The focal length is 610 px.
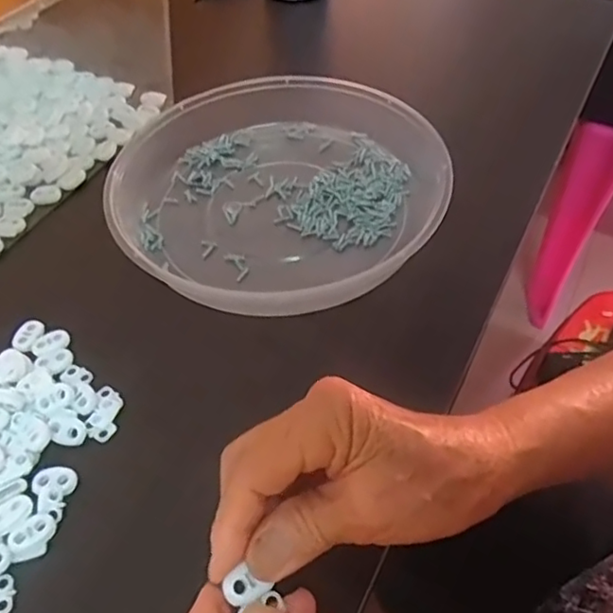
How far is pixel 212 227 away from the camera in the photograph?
0.446m

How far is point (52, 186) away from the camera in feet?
1.566

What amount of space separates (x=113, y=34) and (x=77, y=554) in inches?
22.47

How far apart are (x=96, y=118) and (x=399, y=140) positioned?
26.5 cm

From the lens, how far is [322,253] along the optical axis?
42.3 centimetres

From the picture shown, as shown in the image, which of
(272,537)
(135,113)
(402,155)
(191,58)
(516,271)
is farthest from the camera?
(516,271)

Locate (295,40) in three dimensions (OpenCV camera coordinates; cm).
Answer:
(-1.3, -32.0, 73.6)

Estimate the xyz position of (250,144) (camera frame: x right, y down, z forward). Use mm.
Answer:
(-46, -134, 505)

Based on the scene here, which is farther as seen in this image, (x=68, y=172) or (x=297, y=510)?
(x=68, y=172)

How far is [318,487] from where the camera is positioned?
0.242m

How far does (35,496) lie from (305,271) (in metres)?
0.209

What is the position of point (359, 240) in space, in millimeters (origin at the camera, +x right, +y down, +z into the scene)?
(37, -46, 427)

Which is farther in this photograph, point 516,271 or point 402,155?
point 516,271

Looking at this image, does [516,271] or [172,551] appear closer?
[172,551]

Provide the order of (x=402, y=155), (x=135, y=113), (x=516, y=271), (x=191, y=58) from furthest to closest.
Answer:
(x=516, y=271) → (x=191, y=58) → (x=135, y=113) → (x=402, y=155)

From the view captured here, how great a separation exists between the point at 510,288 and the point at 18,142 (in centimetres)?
109.3

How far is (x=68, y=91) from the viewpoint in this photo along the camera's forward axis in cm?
56.0

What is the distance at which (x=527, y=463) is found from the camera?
0.242 meters

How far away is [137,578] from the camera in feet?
0.989

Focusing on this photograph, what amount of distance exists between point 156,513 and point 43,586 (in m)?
0.061

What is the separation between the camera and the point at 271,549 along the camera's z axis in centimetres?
23.8

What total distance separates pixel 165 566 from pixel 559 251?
111.1 centimetres

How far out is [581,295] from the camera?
1.382 m
